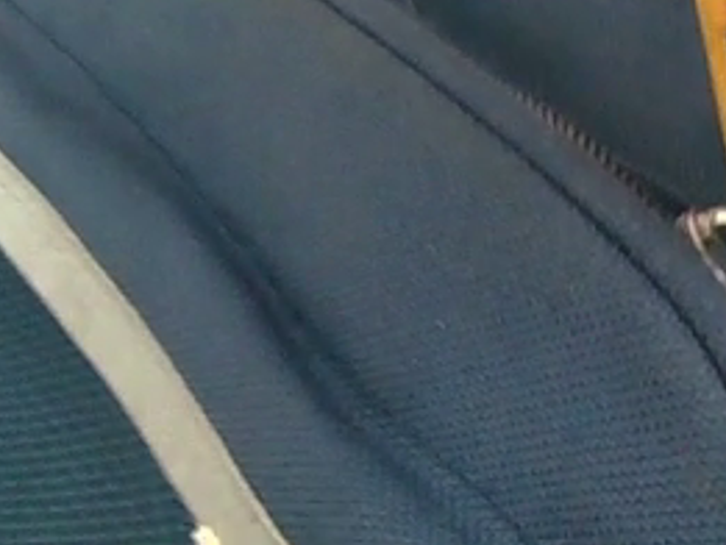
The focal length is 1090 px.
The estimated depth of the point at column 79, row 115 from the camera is 167 mm.
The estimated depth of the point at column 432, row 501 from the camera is 112 mm.
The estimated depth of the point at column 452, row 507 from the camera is 111 mm.
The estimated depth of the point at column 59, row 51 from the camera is 178 mm.
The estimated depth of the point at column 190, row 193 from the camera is 151 mm.
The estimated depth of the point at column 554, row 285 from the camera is 118 mm.
